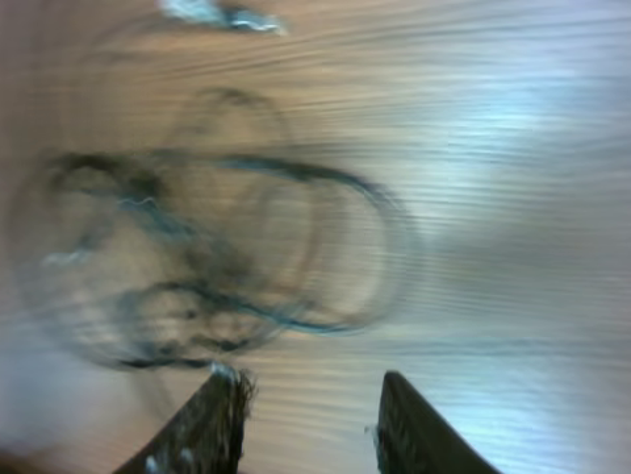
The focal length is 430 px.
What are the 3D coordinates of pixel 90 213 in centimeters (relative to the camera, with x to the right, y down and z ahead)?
(-16.2, -1.7, 30.6)

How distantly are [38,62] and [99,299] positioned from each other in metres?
0.175

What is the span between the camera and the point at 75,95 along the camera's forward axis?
29.2 centimetres

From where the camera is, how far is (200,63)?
0.249 m

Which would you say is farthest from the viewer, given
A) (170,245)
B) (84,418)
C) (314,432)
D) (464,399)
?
(84,418)

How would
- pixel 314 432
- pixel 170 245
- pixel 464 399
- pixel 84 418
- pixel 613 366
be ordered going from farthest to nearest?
pixel 84 418 → pixel 170 245 → pixel 314 432 → pixel 464 399 → pixel 613 366

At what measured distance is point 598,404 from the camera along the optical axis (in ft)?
0.641

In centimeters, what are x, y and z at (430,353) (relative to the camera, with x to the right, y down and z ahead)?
(6.0, 6.1, 22.3)

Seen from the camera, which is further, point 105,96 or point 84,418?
point 84,418

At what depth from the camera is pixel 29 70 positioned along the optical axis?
306 millimetres

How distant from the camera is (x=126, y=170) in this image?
285mm

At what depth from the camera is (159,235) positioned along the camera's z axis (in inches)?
11.15

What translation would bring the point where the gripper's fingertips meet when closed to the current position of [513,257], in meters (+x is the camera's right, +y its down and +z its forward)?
(0.092, -0.025, 0.104)

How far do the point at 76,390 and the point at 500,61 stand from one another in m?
0.377

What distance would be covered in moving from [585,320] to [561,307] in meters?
0.011

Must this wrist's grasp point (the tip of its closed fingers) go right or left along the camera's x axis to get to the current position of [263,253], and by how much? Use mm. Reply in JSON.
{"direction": "left", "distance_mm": 31}

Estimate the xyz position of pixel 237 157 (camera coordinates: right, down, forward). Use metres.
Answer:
(-0.046, -0.046, 0.250)

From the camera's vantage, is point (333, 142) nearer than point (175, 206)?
Yes

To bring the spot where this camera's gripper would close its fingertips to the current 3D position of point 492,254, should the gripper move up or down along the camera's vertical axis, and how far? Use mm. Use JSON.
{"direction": "up", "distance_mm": 26}

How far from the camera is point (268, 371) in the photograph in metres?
0.267

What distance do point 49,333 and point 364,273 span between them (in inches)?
10.92

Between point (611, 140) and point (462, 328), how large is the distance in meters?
0.107

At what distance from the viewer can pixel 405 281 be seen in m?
0.222

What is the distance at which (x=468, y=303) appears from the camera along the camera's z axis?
211 mm

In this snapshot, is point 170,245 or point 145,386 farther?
point 145,386

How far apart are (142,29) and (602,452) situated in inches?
13.32

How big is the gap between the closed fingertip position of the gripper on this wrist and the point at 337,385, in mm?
163
